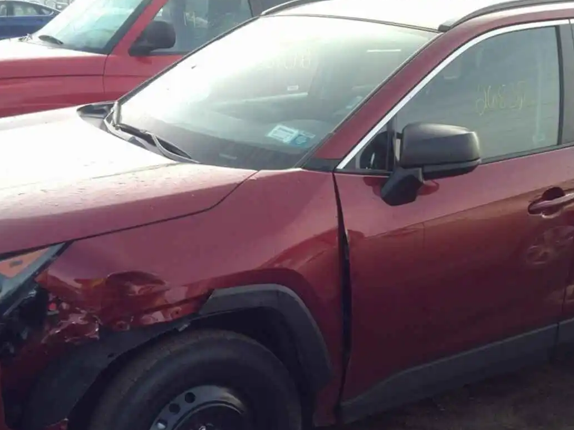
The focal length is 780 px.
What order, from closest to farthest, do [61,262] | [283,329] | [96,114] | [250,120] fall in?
1. [61,262]
2. [283,329]
3. [250,120]
4. [96,114]

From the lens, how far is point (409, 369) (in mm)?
2928

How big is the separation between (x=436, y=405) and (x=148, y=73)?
3.66m

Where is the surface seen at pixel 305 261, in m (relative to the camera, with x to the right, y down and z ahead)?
(0.06, 0.15, 2.55)

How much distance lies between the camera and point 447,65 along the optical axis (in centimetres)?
298

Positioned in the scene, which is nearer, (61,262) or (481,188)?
(61,262)

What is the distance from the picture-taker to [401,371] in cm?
291

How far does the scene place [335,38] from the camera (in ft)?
11.0

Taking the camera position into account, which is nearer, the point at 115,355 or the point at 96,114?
the point at 115,355

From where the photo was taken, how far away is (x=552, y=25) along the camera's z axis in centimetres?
332

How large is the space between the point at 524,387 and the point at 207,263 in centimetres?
227

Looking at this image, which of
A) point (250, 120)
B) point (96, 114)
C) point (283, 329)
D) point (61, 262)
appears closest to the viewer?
point (61, 262)

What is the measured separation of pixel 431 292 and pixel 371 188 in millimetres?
460

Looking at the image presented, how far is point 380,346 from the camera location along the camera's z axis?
280cm

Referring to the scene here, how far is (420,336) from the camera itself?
2.88 meters

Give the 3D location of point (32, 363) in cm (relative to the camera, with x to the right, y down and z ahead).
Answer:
(-72, 42, 219)

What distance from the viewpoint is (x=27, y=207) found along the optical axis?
2338 mm

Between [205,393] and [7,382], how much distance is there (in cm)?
61

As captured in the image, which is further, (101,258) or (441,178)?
(441,178)

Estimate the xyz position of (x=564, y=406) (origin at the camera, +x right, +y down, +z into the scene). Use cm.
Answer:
(137, 94, 378)

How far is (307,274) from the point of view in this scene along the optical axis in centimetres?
256

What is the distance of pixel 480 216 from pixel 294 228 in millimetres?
780

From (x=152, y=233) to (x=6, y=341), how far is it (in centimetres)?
51
